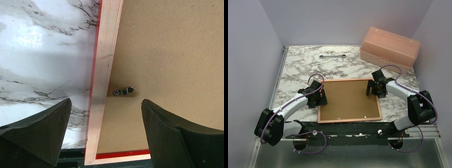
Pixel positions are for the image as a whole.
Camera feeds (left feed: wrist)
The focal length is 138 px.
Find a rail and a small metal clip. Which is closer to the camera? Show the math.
Rail: at (105, 70), depth ≈ 13.4 cm
Small metal clip: at (123, 92), depth ≈ 16.4 cm
Depths: 13.4 < 16.4
Closer: rail
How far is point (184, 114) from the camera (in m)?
0.210
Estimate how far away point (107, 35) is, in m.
0.117
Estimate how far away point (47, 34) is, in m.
0.117
